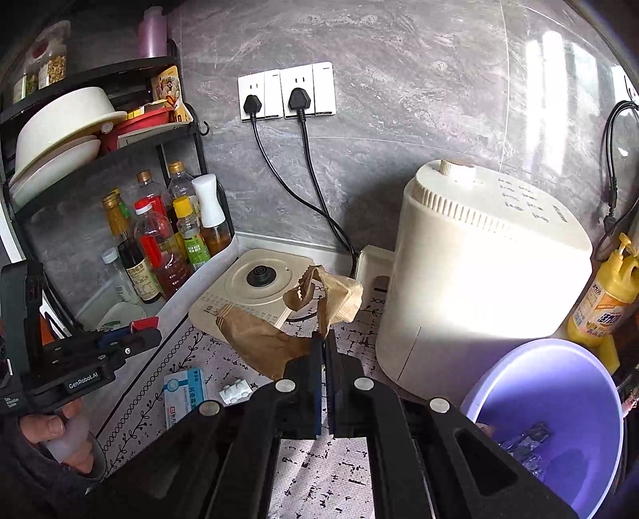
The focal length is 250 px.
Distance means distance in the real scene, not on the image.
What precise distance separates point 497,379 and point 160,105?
1.891 feet

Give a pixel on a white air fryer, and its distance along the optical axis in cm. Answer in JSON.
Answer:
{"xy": [479, 280], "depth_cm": 15.2}

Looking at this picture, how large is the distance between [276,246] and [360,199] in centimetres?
21.1

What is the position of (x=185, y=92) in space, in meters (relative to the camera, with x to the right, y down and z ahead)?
(-0.286, -0.386, 0.356)

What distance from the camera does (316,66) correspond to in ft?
0.880

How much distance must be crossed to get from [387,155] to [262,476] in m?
0.387

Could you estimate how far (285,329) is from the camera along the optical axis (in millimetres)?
391

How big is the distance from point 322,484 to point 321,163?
0.459 meters

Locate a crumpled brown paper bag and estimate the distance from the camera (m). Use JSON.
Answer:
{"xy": [263, 339], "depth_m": 0.140}

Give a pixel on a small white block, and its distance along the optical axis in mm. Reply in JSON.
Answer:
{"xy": [235, 393], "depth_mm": 280}

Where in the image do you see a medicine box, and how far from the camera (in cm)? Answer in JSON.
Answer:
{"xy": [185, 393], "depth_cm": 27.3}

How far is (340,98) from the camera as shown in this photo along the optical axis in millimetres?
298

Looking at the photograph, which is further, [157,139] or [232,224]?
[232,224]

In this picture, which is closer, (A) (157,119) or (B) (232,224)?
(A) (157,119)

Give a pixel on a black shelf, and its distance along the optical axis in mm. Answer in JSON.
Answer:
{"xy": [143, 143], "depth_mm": 287}

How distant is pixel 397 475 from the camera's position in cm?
4.1

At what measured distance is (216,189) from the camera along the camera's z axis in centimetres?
45.4

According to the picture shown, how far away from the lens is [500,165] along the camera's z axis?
0.262 metres

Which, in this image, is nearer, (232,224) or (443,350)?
(443,350)

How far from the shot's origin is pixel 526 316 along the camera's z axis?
0.458 feet

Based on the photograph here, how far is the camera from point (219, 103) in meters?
0.361

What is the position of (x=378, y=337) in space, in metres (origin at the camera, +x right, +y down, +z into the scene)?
(0.081, 0.087, 0.323)
